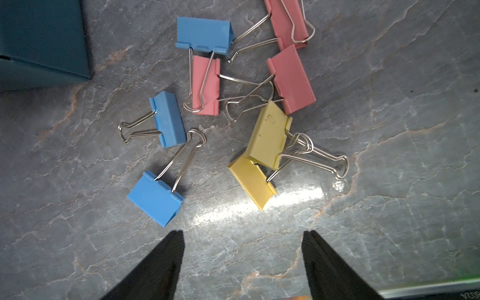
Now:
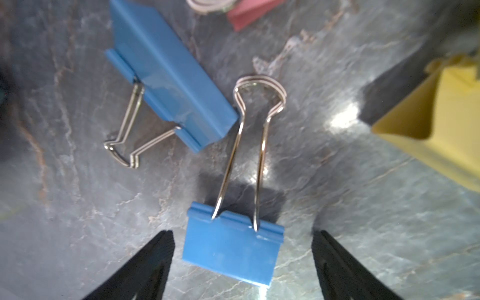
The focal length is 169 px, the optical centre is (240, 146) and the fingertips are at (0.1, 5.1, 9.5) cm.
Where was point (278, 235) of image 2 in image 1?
[180, 199]
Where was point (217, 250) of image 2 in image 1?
[149, 197]
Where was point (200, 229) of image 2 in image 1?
[145, 183]
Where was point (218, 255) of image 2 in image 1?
[147, 200]
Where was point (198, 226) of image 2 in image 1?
[145, 182]
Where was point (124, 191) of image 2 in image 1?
[108, 153]
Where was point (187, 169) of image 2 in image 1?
[153, 155]
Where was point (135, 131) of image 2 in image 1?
[139, 127]
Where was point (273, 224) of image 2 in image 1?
[180, 195]
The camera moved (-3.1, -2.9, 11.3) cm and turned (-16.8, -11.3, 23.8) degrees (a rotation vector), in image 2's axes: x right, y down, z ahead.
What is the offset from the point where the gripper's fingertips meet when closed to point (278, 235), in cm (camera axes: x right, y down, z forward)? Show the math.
Match in image 1: (180, 199)
Lens distortion: small
Without the rotation = (180, 199) rotated by (16.8, 11.3, -23.8) degrees = (231, 159)
Disparity in y = 159 − 235 = -76 px
Pixels from centre = 159 − 146 = 13 px
Depth = (focal length × move down − pixels from centre × move ahead) / disparity = (169 × (-2.9) − 13 × 11.3) / (-76) = (-490.1 − 146.9) / (-76) = -637 / (-76) = 8.4 cm
Right of the camera ≈ 1.9 cm
Down from the camera ≈ 4.2 cm
Offset = (right, down, depth) − fingertips = (1.9, 4.2, 8.4) − (0.1, 5.1, 9.5) = (1.8, -0.9, -1.1) cm
Would the fingertips close on that exact spot? maybe
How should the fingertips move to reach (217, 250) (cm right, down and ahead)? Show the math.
Match in image 1: (149, 197)
Lens distortion: small
Without the rotation = (149, 197) rotated by (16.8, 11.3, -23.8) degrees = (206, 167)
Disparity in y = 167 − 250 = -83 px
Pixels from centre = 167 − 146 = 21 px
Depth = (focal length × move down − pixels from centre × move ahead) / disparity = (169 × (-2.9) − 21 × 11.3) / (-83) = (-490.1 − 237.3) / (-83) = -727.4 / (-83) = 8.8 cm
Right of the camera ≈ -1.2 cm
Down from the camera ≈ 5.1 cm
Offset = (right, down, depth) − fingertips = (-1.2, 5.1, 8.8) − (0.1, 5.1, 9.5) = (-1.3, 0.0, -0.7) cm
Would the fingertips close on that exact spot? yes
